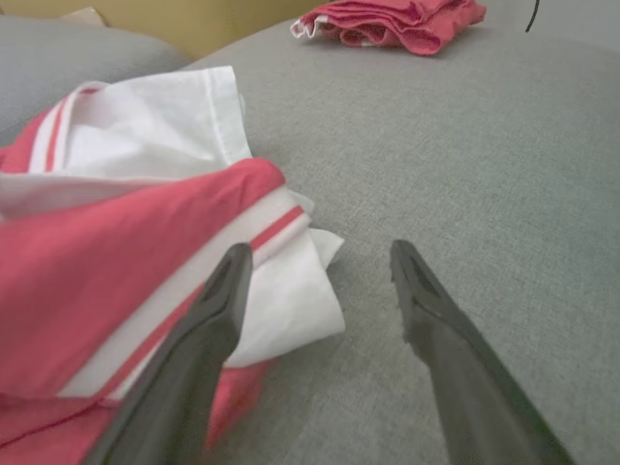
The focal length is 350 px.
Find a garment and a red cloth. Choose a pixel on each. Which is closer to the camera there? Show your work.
Garment: at (40, 259), depth ≈ 9.1 cm
Red cloth: at (387, 19), depth ≈ 33.4 cm
Compare the depths: 9.1 < 33.4
Closer to the camera: garment
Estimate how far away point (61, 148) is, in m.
0.140
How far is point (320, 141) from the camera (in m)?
0.241
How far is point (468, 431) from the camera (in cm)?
6.3
